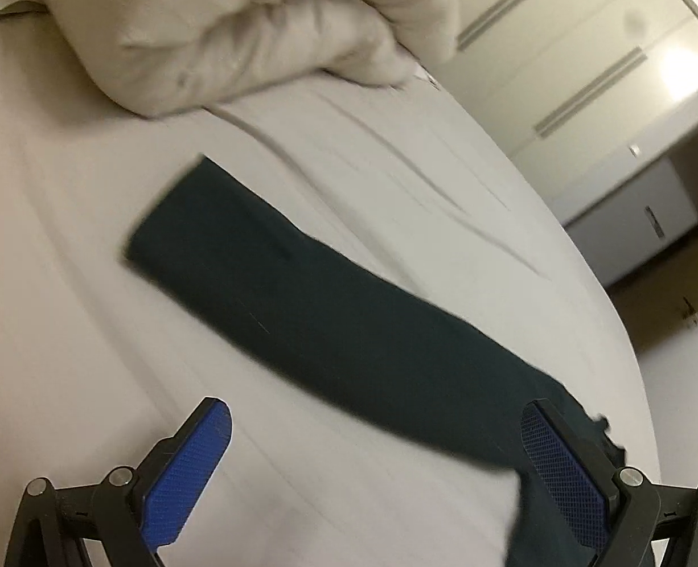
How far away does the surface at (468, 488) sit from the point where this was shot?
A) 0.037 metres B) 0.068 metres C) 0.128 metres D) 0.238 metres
D
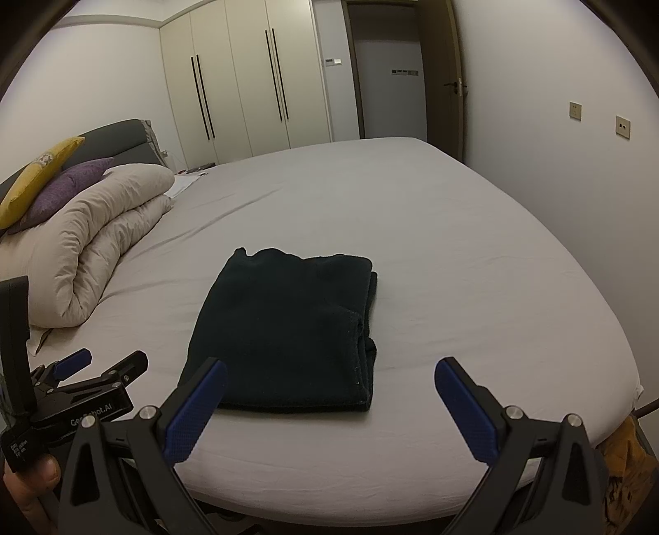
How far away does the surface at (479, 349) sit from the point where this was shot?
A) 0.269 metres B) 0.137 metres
A
